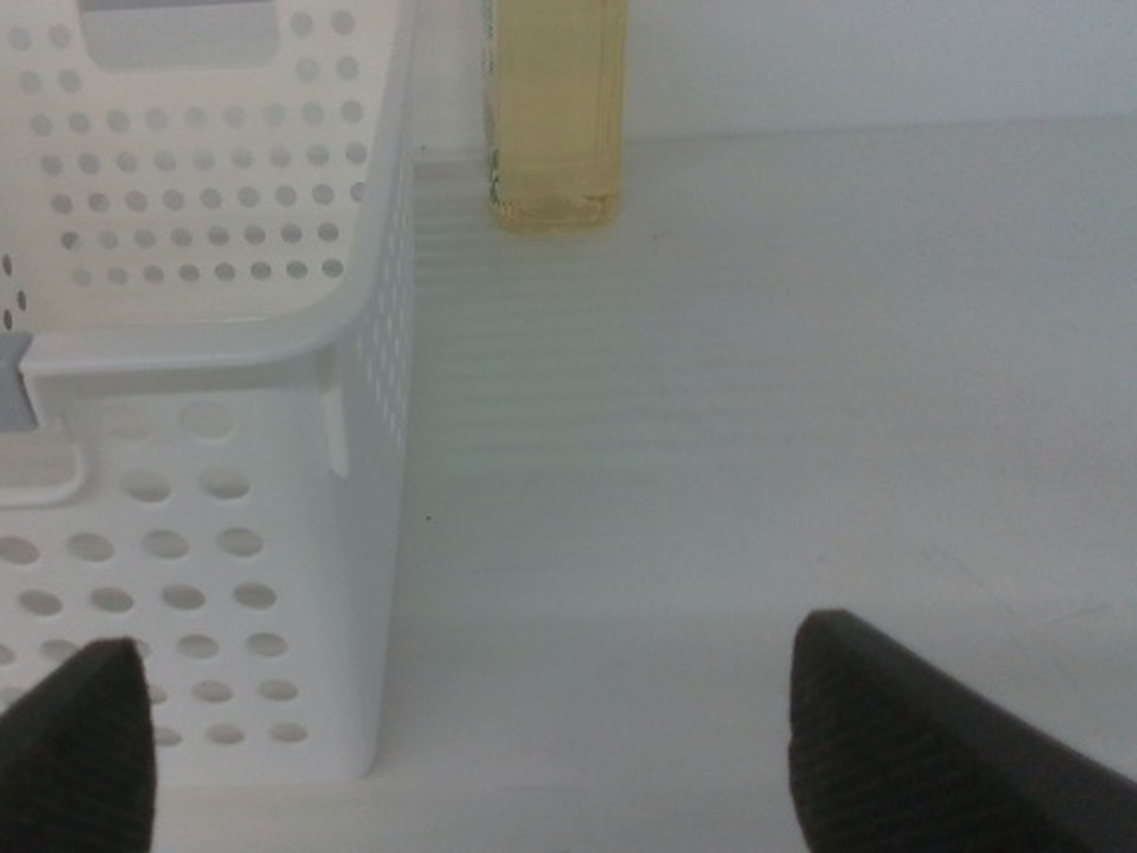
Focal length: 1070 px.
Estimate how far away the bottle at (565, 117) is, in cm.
51.5
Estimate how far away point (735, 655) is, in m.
0.301
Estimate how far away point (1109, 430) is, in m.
0.369
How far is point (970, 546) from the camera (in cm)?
32.7
